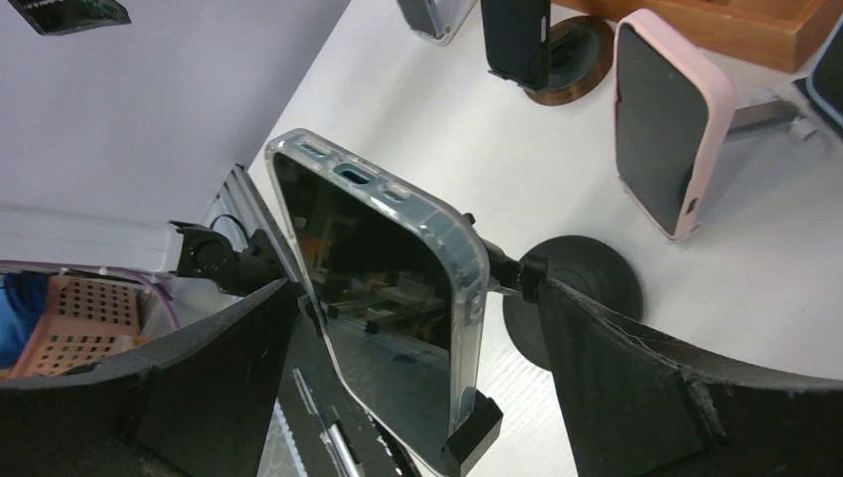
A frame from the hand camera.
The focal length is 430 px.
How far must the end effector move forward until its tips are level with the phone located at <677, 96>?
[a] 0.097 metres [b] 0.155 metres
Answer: [a] 0.097 metres
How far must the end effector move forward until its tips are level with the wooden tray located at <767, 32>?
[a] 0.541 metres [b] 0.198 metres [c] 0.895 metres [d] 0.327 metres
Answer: [b] 0.198 metres
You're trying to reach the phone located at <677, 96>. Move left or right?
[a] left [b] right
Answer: [b] right
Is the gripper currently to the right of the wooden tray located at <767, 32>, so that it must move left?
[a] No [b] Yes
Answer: [a] No
